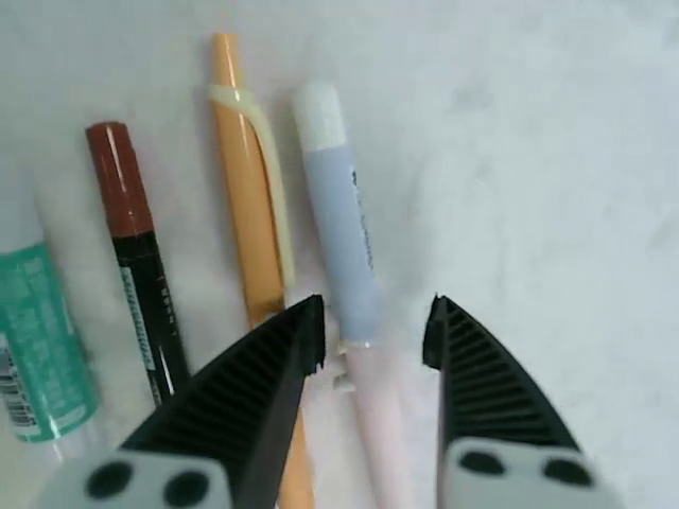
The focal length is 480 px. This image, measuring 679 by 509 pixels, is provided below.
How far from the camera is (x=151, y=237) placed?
0.133 m

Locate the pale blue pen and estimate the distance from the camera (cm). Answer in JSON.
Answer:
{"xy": [346, 233], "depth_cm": 13.2}

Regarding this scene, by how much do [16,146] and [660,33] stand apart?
7.03 inches

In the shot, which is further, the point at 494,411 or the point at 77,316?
the point at 77,316

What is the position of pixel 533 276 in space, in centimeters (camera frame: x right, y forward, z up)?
(5.6, 14.8, -0.7)

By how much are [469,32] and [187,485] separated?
0.405ft

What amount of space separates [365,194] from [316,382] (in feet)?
0.200

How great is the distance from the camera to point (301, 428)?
0.496 feet

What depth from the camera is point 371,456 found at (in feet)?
0.516

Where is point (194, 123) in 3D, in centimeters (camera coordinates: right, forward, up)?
(-4.2, 13.0, 3.6)

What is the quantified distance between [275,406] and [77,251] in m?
0.082

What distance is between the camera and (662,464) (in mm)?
171

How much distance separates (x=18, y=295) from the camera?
12.5 cm

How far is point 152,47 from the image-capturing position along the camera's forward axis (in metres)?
0.125

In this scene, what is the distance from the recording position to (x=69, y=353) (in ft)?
0.448

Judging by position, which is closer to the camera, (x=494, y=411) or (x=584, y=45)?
(x=494, y=411)

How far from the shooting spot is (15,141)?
128mm

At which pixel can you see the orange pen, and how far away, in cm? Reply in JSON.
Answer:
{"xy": [247, 211], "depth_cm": 13.0}
